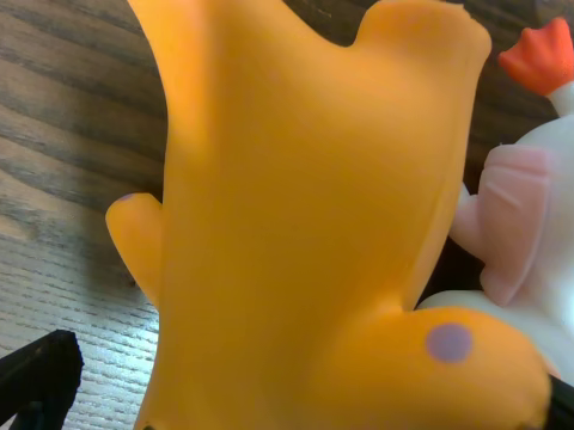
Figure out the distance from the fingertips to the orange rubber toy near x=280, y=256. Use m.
Around 0.03 meters
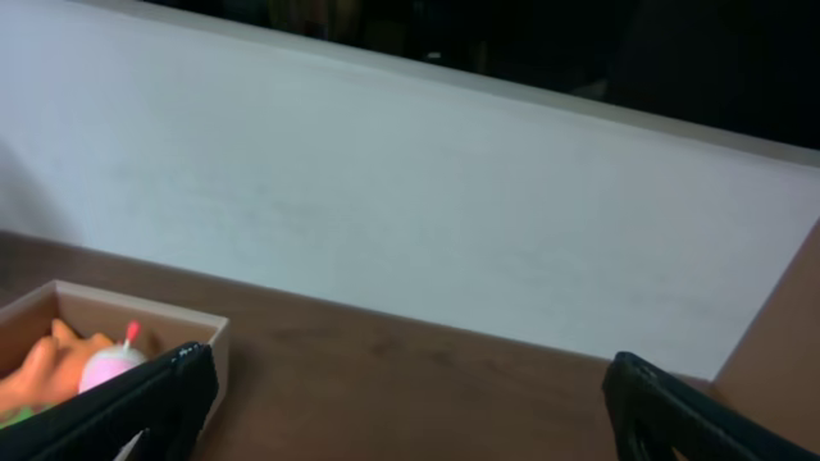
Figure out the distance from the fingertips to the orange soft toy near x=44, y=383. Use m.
Around 0.43 meters
